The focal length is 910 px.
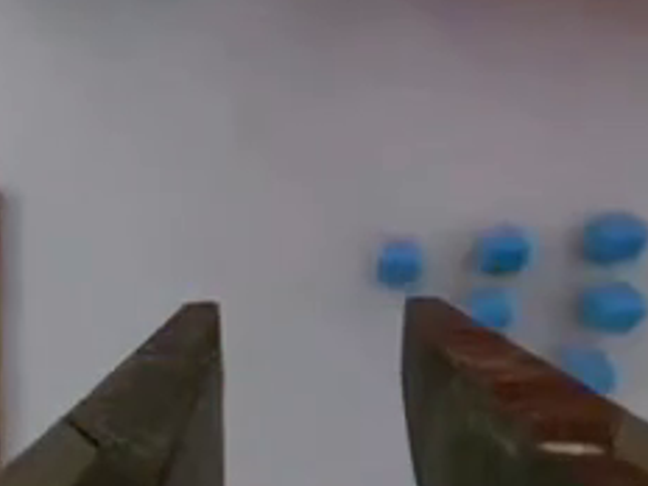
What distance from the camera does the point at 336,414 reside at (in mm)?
212

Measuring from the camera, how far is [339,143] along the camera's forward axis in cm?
21.8

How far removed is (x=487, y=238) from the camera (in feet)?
0.665

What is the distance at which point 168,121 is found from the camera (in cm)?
22.0

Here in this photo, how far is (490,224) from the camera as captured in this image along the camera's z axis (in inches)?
8.45

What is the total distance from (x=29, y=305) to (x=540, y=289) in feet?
0.396

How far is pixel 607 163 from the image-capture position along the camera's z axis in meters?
0.215

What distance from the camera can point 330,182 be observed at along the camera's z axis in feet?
0.712

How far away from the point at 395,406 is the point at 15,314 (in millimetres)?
94

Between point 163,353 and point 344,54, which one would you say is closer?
point 163,353

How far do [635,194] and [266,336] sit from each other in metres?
0.090

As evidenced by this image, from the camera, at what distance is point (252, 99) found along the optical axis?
0.720 ft

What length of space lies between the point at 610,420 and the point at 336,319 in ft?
0.457

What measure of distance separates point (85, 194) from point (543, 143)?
0.110 metres

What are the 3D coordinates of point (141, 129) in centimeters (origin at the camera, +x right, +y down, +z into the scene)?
(-4.5, -2.8, 22.0)

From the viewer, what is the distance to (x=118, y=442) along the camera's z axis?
70 millimetres

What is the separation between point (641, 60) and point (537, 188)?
0.126ft

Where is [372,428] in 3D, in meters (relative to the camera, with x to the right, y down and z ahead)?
(0.011, 0.042, 0.212)

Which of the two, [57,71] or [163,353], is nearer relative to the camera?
[163,353]

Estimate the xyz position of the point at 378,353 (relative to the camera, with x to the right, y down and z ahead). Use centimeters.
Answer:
(1.2, 2.5, 21.3)
